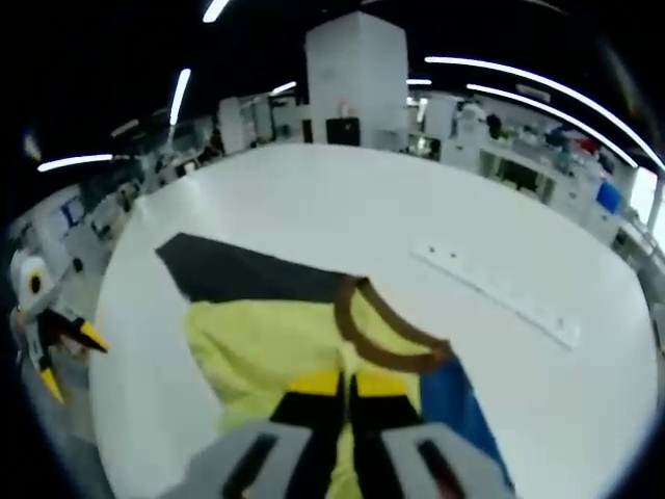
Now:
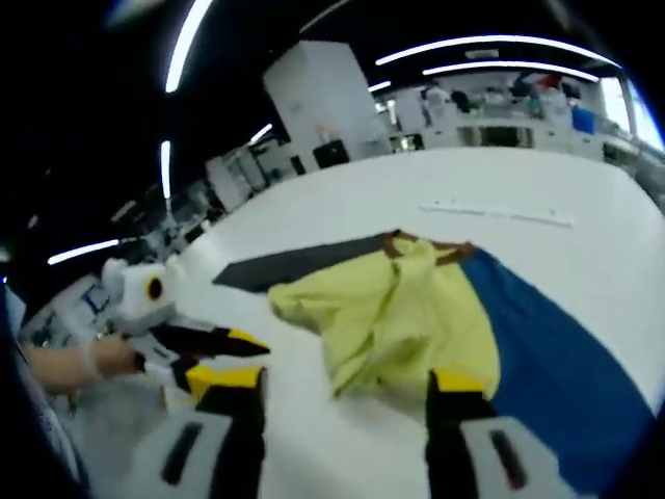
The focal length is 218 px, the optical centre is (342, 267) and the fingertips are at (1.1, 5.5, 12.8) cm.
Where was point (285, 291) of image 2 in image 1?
[204, 318]
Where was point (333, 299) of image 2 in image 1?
[242, 374]
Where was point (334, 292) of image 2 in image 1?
[249, 359]
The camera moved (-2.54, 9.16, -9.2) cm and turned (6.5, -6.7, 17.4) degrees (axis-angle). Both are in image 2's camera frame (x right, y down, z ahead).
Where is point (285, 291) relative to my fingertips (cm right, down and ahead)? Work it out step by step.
In image 1: (204, 318)
Lens distortion: too large to triangulate
Depth by eye ≈ 32.4 cm
Right of the camera ≈ -8.7 cm
Down from the camera ≈ 3.6 cm
From the fingertips = (right, down, depth) - fingertips = (-8.7, 3.6, 32.4) - (1.1, 5.5, 12.8) = (-9.8, -1.9, 19.6) cm
Between the fingers? no
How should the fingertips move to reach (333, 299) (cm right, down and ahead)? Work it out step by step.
In image 1: (242, 374)
Lens distortion: too large to triangulate
Depth by eye ≈ 25.2 cm
Right of the camera = (x - centre x) × depth / focal length = (333 - 342) × 25.2 / 218 = -1.0 cm
Down from the camera = (y - centre y) × depth / focal length = (299 - 267) × 25.2 / 218 = 3.7 cm
From the fingertips = (right, down, depth) - fingertips = (-1.0, 3.7, 25.2) - (1.1, 5.5, 12.8) = (-2.1, -1.8, 12.4) cm
Between the fingers? no
